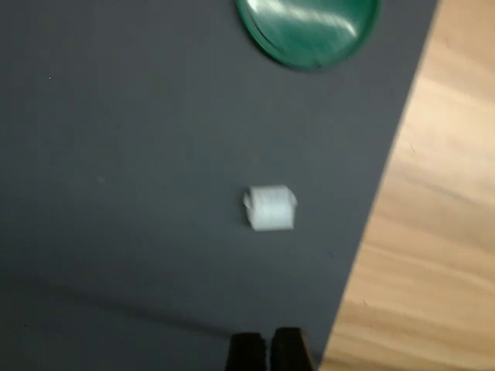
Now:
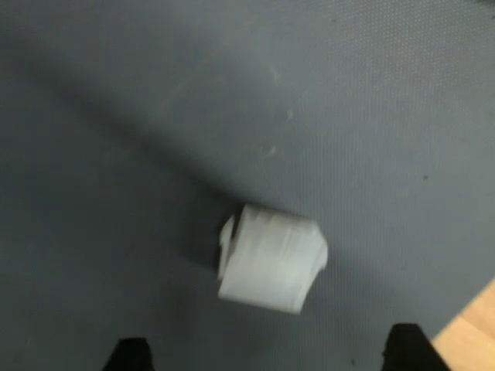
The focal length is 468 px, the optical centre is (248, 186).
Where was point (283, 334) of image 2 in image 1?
[292, 250]
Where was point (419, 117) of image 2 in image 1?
[312, 126]
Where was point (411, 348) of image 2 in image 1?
on the gripper
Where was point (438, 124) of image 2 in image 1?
[321, 127]
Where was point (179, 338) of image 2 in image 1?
[242, 268]
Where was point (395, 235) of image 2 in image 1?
[324, 182]
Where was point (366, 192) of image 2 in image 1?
[303, 167]
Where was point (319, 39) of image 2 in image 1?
[257, 109]
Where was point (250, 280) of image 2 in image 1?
[265, 219]
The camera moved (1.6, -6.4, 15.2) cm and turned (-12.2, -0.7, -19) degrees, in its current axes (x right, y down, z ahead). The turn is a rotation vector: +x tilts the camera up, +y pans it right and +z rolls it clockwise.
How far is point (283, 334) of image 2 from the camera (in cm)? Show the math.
In image 1: (292, 250)
Lens distortion: small
Without the rotation = (292, 250) rotated by (12.2, 0.7, 19) degrees = (291, 163)
Disparity in y = 163 - 334 = -171 px
Pixels from centre = 163 - 186 = -23 px
Depth = (focal length * move down - pixels from centre * move ahead) / disparity = (468 * (-6.4) - (-23) * 15.2) / (-171) = (-2995.2 - (-349.6)) / (-171) = -2645.6 / (-171) = 15.5 cm
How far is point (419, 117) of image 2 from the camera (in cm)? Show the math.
In image 1: (312, 126)
Lens distortion: small
Without the rotation = (312, 126) rotated by (12.2, 0.7, 19) degrees = (355, 49)
Disparity in y = 49 - 117 = -68 px
Pixels from centre = 49 - 186 = -137 px
Depth = (focal length * move down - pixels from centre * move ahead) / disparity = (468 * (-6.4) - (-137) * 15.2) / (-68) = (-2995.2 - (-2082.4)) / (-68) = -912.8 / (-68) = 13.4 cm
